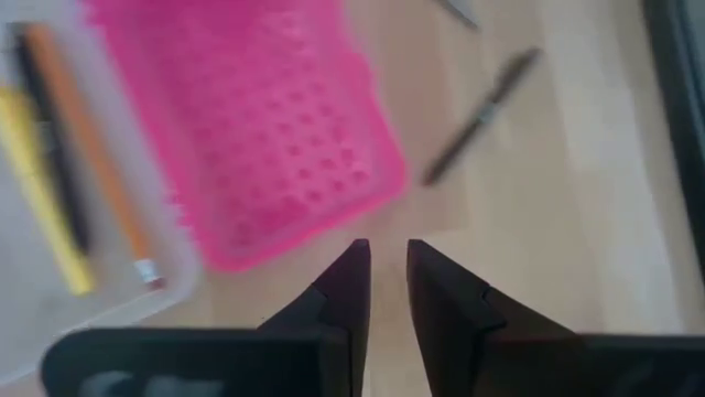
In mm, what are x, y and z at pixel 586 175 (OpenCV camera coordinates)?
(188, -17, 283)

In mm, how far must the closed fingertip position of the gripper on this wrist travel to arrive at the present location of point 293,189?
138

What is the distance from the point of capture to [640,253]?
0.28 meters

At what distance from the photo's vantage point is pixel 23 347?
0.20 metres

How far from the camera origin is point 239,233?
0.731 feet

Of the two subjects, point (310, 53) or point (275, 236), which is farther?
point (310, 53)

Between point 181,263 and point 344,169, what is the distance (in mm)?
119

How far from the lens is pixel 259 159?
9.24 inches

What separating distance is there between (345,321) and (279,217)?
0.18m

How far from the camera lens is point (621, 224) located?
0.28 metres

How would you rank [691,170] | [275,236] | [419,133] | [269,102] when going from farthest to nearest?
1. [691,170]
2. [419,133]
3. [269,102]
4. [275,236]

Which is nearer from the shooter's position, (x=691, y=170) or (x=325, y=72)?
(x=325, y=72)

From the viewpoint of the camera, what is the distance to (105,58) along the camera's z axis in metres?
0.22

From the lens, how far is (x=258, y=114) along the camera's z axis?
238 millimetres

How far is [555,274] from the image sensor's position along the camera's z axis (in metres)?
0.27

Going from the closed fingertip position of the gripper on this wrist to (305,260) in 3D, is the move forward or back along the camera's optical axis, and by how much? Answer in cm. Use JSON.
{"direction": "forward", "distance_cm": 12.7}

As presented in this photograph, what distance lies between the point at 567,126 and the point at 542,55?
0.06 meters

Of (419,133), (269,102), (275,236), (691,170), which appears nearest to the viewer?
(275,236)

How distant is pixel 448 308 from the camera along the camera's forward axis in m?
0.07

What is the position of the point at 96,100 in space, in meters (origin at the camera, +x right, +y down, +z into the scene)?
(-0.159, -0.060, 0.220)

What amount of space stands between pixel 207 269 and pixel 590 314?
0.921 ft

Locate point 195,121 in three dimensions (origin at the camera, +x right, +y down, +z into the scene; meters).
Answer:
(-0.101, -0.049, 0.230)

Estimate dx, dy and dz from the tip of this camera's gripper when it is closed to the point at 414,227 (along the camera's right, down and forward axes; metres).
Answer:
(0.034, 0.003, 0.143)

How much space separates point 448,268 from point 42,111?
251 mm

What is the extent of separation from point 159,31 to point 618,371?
0.917ft

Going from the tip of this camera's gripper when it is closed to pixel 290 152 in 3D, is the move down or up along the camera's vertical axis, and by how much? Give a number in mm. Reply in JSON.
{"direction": "up", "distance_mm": 48}

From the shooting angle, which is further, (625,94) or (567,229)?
(625,94)
